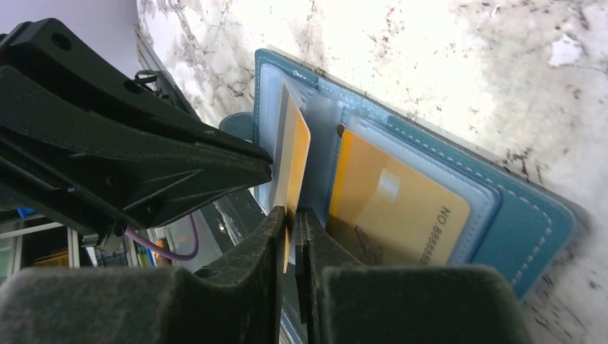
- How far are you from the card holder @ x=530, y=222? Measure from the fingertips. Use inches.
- Approximately 3.8 inches.
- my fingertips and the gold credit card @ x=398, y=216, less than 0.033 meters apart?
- no
